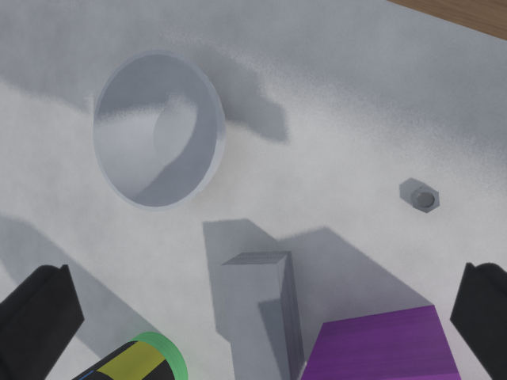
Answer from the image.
[INFO] forward TCP travel left to the nut: 0.081 metres.
[INFO] the nut offset left or right of the fingertips: 0.089 metres right.
[INFO] nearest to gripper (the block near (263, 316) | pixel (453, 176)): The block near (263, 316).
